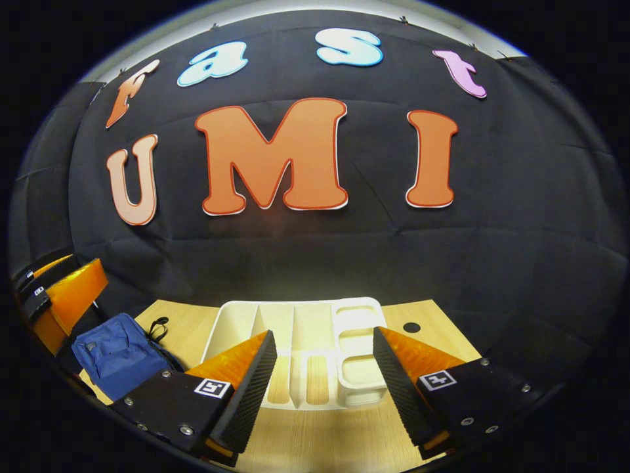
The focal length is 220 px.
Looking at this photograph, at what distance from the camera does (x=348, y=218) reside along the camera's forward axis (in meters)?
0.557

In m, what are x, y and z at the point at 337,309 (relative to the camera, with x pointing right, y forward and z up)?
(0.048, 0.424, -0.177)

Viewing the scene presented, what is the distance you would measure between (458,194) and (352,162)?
35.1cm

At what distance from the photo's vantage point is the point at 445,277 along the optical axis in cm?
63.9

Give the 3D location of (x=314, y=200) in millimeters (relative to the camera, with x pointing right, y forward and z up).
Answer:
(-2, 535, 104)

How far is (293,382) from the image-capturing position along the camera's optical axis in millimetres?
373

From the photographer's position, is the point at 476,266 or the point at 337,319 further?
the point at 476,266

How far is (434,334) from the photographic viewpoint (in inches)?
19.54

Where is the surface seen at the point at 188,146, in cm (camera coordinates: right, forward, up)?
(-36.4, 47.4, 29.5)

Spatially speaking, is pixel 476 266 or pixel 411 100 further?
pixel 476 266

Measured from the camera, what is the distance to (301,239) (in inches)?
22.86

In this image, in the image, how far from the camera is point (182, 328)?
0.537 meters

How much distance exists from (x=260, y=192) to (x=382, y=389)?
0.562 metres

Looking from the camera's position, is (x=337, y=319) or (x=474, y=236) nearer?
(x=337, y=319)

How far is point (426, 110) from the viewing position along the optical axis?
1.439 ft

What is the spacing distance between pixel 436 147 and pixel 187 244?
819 mm

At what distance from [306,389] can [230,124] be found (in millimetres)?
761

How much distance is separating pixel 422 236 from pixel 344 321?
1.233 feet

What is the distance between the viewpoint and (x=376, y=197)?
0.536 meters

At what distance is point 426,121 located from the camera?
0.452 metres

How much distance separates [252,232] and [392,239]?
39.8 cm
